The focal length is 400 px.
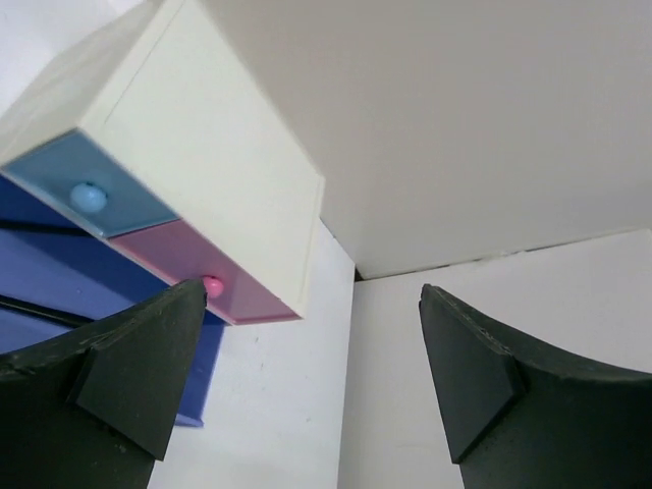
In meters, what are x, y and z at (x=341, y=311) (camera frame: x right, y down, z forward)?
(0.032, 0.126, 0.801)

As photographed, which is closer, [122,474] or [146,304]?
[122,474]

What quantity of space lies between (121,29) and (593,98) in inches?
21.30

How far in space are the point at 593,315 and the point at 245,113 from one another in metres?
0.67

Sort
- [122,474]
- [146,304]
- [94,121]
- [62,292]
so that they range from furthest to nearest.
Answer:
1. [62,292]
2. [94,121]
3. [146,304]
4. [122,474]

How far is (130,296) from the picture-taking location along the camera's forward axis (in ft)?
1.26

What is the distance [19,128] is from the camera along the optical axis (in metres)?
0.26

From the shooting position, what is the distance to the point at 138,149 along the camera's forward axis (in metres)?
0.23

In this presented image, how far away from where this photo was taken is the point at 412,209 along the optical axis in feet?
2.42

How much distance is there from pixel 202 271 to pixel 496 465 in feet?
0.87

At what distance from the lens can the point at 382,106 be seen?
564 millimetres

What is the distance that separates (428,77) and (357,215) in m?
0.31

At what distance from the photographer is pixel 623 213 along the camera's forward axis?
67.4 cm

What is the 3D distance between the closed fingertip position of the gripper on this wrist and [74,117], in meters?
0.16

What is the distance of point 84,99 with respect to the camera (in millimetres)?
224

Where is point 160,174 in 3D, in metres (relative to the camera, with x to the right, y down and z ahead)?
(-0.101, -0.045, 0.244)

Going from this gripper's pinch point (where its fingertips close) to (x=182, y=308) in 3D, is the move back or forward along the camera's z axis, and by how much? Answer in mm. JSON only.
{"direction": "back", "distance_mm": 20}

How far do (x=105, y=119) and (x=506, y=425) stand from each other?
0.762 ft

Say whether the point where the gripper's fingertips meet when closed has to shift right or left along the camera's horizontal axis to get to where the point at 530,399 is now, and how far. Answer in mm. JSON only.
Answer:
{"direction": "right", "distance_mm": 42}

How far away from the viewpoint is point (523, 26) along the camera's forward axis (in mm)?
450

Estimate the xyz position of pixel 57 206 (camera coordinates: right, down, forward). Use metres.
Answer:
(-0.174, -0.027, 0.257)

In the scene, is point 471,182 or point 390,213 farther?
point 390,213

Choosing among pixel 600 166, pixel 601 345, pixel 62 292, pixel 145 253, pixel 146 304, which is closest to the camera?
pixel 146 304

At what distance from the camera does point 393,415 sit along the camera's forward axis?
2.498 ft

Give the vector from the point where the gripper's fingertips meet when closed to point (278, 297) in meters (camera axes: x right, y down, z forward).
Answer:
(-0.033, 0.025, 0.185)

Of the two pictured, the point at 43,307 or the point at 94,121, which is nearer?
the point at 94,121

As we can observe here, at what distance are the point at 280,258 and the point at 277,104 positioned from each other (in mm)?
327
